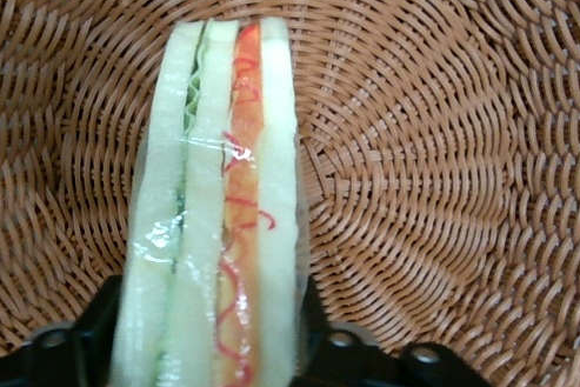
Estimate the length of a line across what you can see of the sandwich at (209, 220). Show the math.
Real size ~ 5.2 cm
Edge pixels: (129, 220), (301, 222)
Size in pixels = sqrt((301 - 129)**2 + (222 - 220)**2) = 172 px
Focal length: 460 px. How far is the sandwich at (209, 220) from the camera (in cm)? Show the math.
Distance = focal length * real size / size in pixels = 460 * 5.2 / 172 = 13.9 cm
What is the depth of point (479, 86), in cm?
20.4
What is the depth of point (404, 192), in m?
0.212
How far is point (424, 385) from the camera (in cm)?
9.6
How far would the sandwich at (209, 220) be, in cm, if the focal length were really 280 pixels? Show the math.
Distance = focal length * real size / size in pixels = 280 * 5.2 / 172 = 8.5 cm
